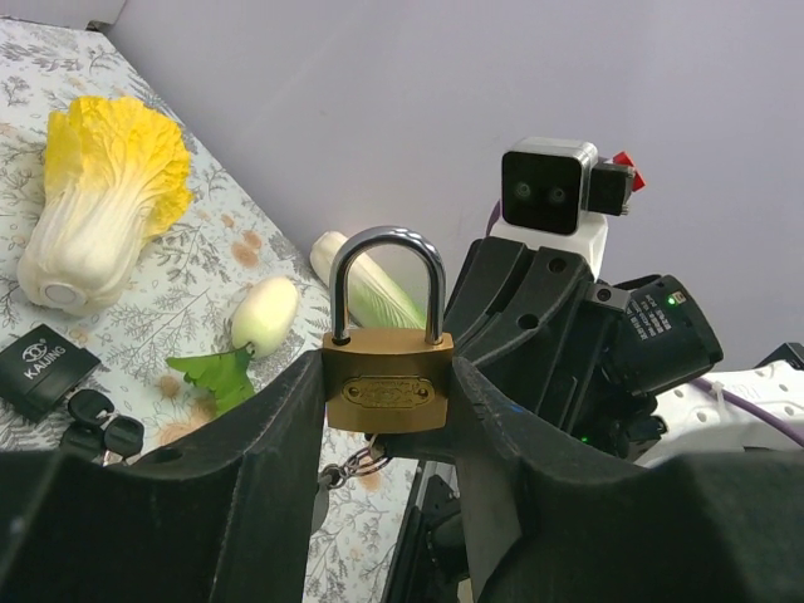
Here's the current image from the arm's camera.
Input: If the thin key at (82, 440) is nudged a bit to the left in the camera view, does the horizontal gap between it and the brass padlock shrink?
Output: No
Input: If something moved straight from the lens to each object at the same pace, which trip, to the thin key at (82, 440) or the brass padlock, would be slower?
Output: The thin key
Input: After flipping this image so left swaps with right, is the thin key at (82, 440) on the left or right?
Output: Right
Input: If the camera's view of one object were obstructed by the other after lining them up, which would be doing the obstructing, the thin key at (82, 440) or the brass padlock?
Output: The brass padlock
